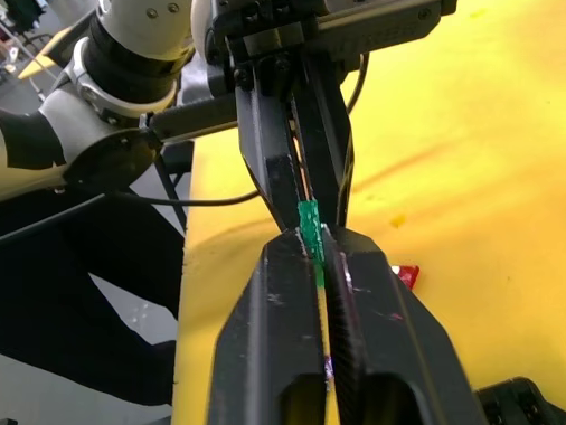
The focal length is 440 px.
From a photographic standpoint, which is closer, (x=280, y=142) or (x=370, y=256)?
(x=370, y=256)

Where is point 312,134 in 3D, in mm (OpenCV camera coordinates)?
(8, -22, 123)

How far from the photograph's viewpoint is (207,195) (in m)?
0.44

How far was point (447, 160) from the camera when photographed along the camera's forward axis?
0.34 metres

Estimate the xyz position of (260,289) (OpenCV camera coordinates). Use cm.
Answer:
(-0.4, 1.2, 7.0)

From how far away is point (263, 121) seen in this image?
0.421ft

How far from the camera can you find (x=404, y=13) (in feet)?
0.44

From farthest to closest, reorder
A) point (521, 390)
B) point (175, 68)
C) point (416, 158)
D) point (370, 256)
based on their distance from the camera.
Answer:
1. point (416, 158)
2. point (175, 68)
3. point (521, 390)
4. point (370, 256)

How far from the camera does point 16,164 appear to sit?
26.8 cm

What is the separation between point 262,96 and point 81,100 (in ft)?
0.65

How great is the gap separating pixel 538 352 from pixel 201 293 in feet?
0.76

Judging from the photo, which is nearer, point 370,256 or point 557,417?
point 370,256

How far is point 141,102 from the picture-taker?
0.28 metres

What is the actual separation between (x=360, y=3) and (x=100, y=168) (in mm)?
239

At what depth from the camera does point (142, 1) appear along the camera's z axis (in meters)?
0.21

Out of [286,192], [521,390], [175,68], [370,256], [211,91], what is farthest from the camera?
[175,68]

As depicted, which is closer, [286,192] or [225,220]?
[286,192]

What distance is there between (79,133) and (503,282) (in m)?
0.28

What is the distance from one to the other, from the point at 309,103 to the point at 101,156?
21.9 cm

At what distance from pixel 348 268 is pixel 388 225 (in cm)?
25.4

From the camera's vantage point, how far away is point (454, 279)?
10.61 inches

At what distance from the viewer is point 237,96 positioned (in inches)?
5.51

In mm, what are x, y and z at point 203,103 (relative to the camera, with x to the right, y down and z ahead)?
(-29, -39, 154)
